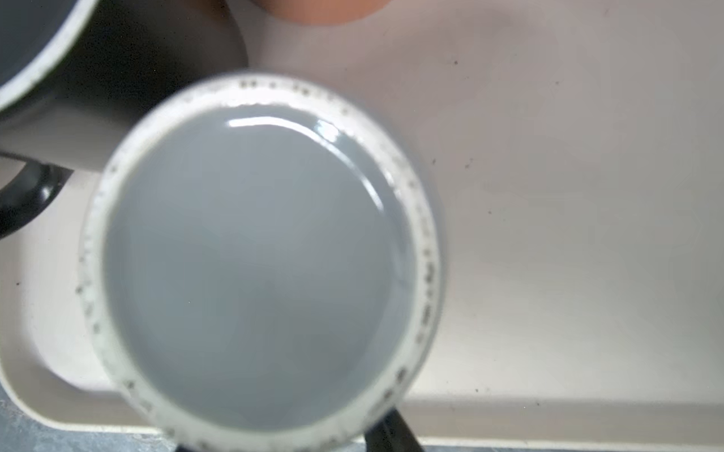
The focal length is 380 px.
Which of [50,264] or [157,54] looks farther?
[50,264]

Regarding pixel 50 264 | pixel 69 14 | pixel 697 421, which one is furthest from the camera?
pixel 697 421

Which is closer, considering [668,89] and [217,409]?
[217,409]

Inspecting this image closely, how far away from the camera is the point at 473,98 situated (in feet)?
0.52

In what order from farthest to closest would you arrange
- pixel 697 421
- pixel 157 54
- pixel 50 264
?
pixel 697 421 > pixel 50 264 > pixel 157 54

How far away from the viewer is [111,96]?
7.0 cm

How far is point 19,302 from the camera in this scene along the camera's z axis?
0.14 m

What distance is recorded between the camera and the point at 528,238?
16.2cm

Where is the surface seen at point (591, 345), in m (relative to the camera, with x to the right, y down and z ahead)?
(0.086, 0.042, 0.166)

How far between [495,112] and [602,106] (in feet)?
0.13

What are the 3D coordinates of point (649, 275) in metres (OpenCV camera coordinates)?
(0.107, 0.017, 0.167)

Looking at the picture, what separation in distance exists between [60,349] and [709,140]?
0.27m

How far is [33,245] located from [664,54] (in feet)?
0.87

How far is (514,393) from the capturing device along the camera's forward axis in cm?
16.5

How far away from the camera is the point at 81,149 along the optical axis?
8.1 centimetres

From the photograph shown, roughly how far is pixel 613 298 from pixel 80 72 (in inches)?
7.36

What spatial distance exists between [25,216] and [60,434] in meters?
0.10

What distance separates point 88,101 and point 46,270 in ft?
0.40

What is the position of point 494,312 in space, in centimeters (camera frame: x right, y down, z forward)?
(5.0, 3.1, 16.3)

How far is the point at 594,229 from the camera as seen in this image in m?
0.16

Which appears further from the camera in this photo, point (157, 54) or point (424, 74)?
point (424, 74)

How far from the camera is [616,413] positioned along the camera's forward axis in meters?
0.17

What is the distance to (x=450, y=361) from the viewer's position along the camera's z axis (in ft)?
0.53
